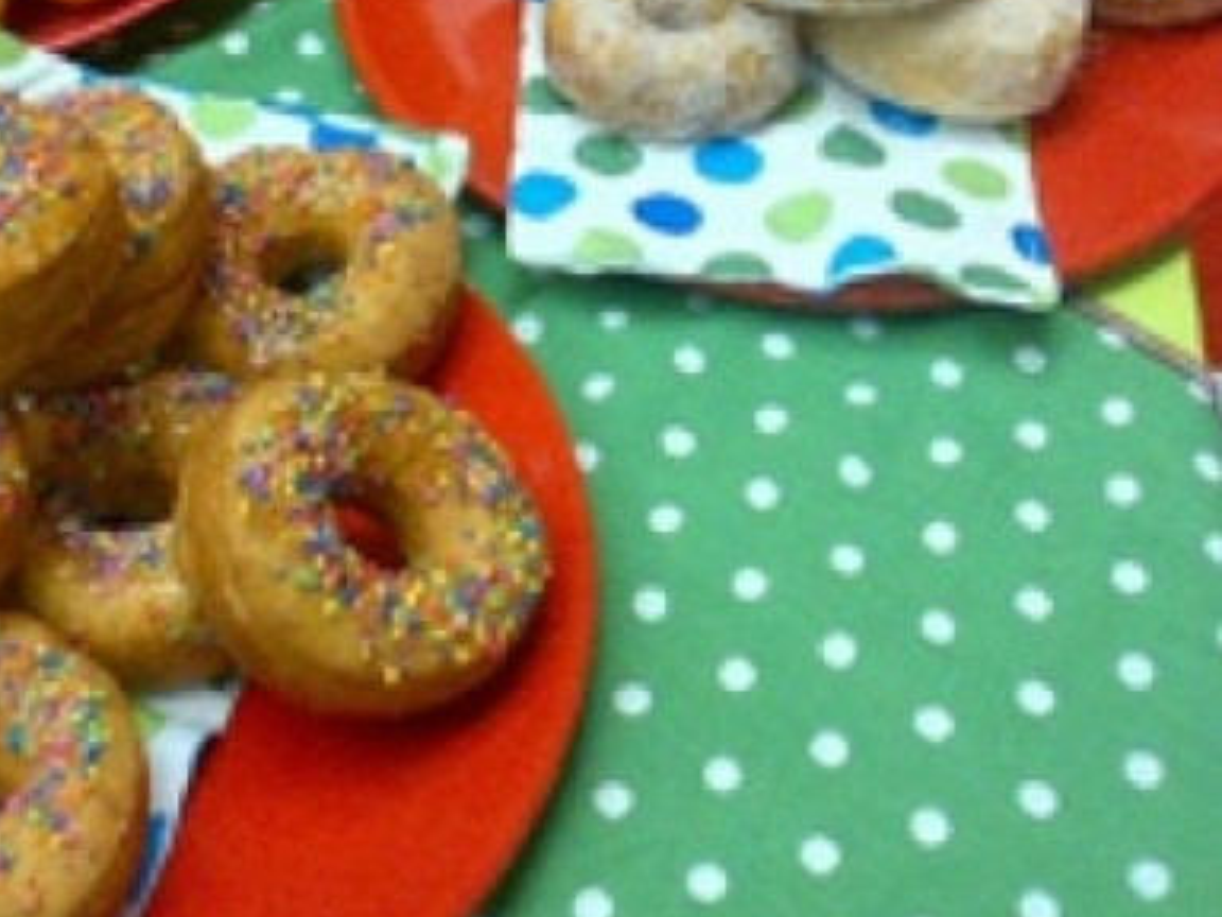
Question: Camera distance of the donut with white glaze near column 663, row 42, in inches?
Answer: 36.4 in

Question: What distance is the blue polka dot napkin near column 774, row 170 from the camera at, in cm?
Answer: 92.4 cm

